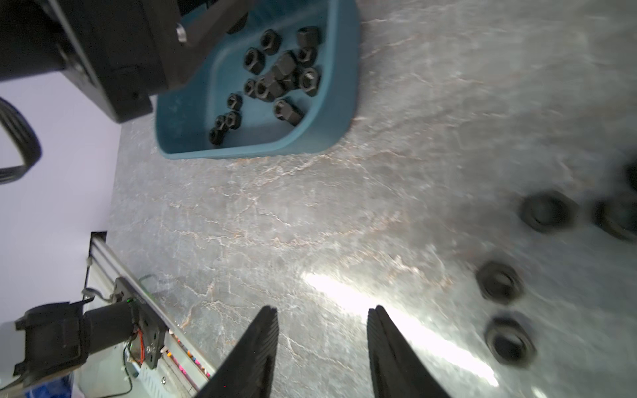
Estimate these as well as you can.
[request] I'd like the distance from the camera to the spot at (176, 18).
[reply] Around 9 cm.
[request] Estimate the camera's range to the spot at (299, 300).
[reply] Around 22 cm.
[request] The spot at (394, 168) from the spot at (220, 212), distance?
[reply] Around 22 cm.
[request] In this picture, how far from the camera is the spot at (394, 168)?
[reply] Around 17 cm.
[request] Estimate the distance that separates the spot at (331, 378) and the spot at (539, 29).
[reply] Around 28 cm.
[request] If you measured from the camera, would the spot at (226, 196) or the spot at (331, 378) be closer?
[reply] The spot at (331, 378).
